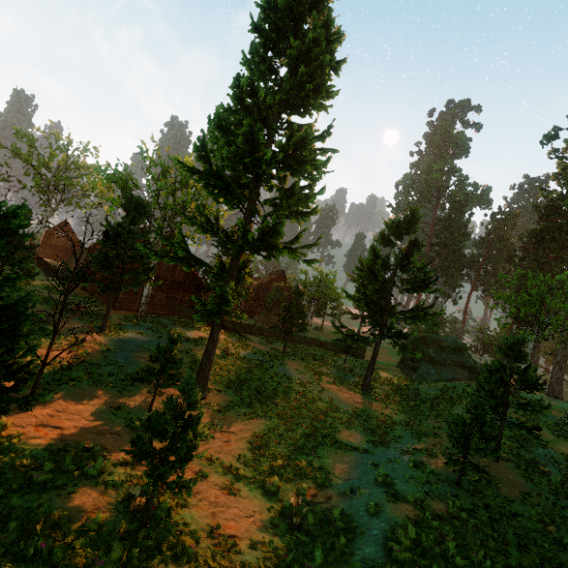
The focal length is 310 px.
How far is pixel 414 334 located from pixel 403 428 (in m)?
5.92

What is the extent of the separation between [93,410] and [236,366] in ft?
33.2

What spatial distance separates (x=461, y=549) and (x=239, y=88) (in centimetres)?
1863

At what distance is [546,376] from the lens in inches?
2336

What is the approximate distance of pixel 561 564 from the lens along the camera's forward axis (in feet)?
28.1

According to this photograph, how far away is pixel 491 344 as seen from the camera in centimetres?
5333

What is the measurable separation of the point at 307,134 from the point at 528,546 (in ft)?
53.8

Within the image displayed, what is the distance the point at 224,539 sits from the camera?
7972 mm

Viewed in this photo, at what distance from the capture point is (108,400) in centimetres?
1335

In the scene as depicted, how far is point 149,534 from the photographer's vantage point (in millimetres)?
7238

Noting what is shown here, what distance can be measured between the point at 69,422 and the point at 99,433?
3.81 feet

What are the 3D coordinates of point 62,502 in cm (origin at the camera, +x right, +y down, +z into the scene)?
(-531, 523, 740)

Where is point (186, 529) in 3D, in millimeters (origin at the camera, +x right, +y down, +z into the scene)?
(-2503, 6275, 7935)

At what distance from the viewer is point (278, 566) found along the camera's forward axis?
741 cm

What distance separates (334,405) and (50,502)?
15711 millimetres

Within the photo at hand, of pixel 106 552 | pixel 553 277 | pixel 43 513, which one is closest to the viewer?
pixel 106 552

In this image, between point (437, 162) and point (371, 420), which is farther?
point (437, 162)

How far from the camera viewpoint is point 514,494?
39.4ft

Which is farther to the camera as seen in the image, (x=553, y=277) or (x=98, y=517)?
(x=553, y=277)

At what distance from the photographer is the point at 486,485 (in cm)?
1273

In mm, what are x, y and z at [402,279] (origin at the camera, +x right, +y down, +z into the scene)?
(8687, -360, 22919)

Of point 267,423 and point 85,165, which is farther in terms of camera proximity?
point 85,165

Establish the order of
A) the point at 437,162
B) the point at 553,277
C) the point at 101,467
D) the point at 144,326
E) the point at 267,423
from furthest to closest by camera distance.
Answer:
1. the point at 437,162
2. the point at 553,277
3. the point at 144,326
4. the point at 267,423
5. the point at 101,467
